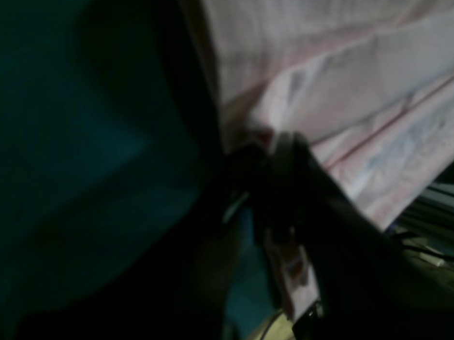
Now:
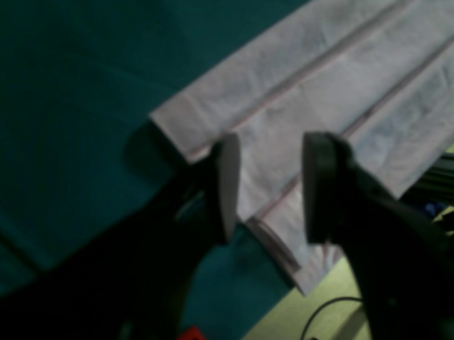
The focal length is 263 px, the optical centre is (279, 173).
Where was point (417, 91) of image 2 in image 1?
[446, 101]
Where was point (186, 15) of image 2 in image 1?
out of view
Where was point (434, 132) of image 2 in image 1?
[438, 150]
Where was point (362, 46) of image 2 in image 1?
[432, 25]
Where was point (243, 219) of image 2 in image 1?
hidden
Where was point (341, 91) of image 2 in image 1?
[403, 68]
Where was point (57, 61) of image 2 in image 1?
out of view
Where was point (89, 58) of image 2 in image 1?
out of view
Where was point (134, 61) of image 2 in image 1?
out of view
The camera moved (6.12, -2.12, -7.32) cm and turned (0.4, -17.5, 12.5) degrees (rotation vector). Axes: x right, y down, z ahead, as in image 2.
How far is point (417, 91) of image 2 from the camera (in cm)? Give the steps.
In image 1: (446, 101)
Lens distortion: small
Corrected for the turn = (446, 101) rotated by (-0.4, 17.5, -12.5) degrees = (561, 27)
Parallax in x = 561 − 417 = 144 px
Pixels from centre = 561 − 279 = 282 px
Depth = (focal length × move right − pixels from centre × move ahead) / parallax = (263 × 6.12 − 282 × (-7.32)) / 144 = (1609.56 − (-2064.24)) / 144 = 3673.8 / 144 = 25.5 cm
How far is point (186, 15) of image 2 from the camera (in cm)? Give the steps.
In image 1: out of view, so can't triangulate
Estimated depth ≈ 16.1 cm
